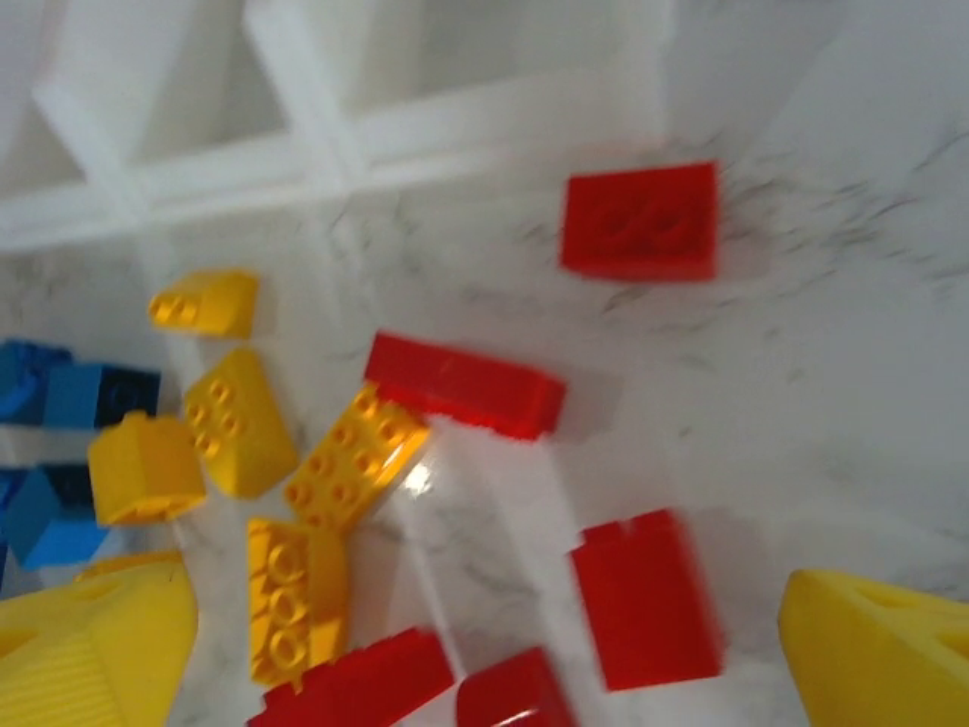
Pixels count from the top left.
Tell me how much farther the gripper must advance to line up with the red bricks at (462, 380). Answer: 10.4 cm
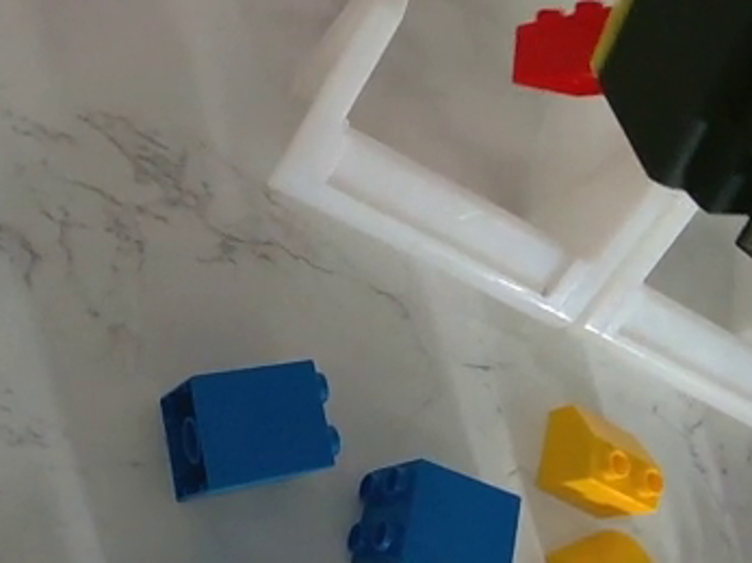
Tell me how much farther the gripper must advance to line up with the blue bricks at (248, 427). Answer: 11.0 cm
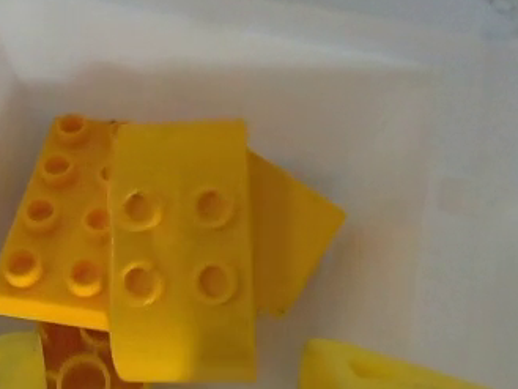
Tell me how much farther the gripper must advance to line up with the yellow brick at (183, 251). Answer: 4.4 cm
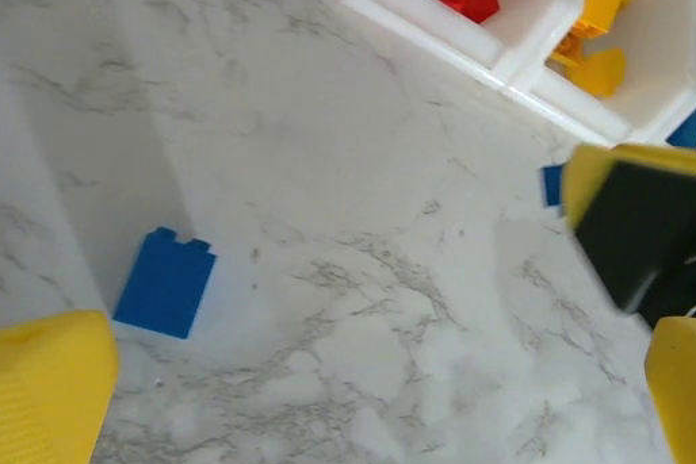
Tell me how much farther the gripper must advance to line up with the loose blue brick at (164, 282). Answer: 10.4 cm
